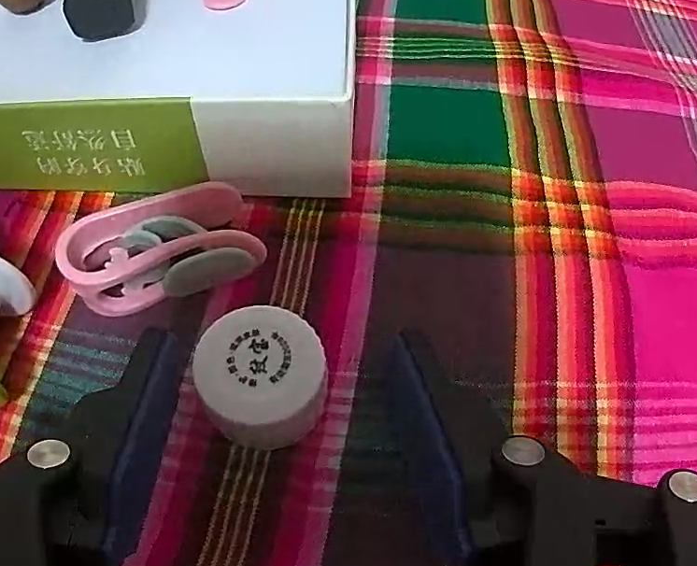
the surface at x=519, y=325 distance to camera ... 14 centimeters.
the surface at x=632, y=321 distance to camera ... 14 centimeters.
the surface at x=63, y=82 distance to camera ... 18 centimeters.
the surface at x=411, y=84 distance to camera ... 18 centimeters.
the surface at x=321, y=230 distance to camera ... 15 centimeters.
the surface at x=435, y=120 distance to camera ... 17 centimeters.
